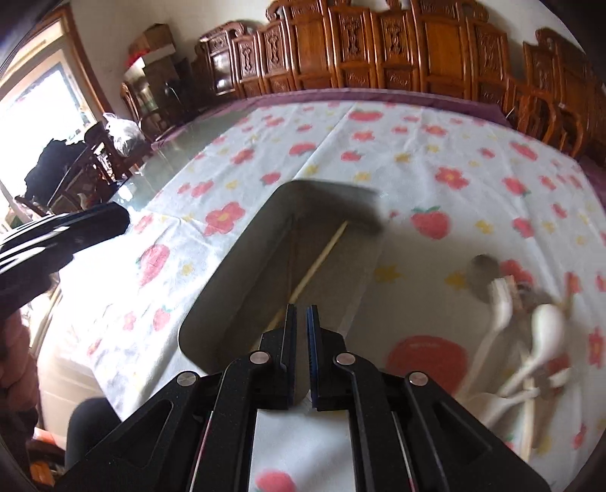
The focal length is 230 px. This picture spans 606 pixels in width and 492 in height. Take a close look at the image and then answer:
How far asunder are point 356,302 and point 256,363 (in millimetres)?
145

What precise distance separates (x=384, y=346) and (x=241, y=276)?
0.146m

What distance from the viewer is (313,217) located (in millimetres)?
275

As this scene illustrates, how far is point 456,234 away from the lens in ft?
0.716

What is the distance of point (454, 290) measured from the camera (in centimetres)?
18.5

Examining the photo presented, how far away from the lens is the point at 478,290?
17.6cm

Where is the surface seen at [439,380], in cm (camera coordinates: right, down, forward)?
(11.1, 10.0, 14.4)

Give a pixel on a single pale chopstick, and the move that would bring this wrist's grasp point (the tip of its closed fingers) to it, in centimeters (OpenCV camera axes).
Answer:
(322,257), offset (2.0, -3.5, 11.2)

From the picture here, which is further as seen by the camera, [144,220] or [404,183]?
[144,220]

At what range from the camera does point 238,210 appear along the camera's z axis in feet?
1.065

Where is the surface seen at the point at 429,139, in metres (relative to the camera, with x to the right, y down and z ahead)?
(0.233, -0.211, 0.342)

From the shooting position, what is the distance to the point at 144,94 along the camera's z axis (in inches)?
46.25

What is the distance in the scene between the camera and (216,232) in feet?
1.011

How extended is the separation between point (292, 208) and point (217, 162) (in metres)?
0.291

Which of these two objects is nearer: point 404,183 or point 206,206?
point 404,183

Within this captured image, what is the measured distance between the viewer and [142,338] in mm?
229

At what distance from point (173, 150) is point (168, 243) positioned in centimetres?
51.1

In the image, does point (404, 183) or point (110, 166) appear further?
point (110, 166)
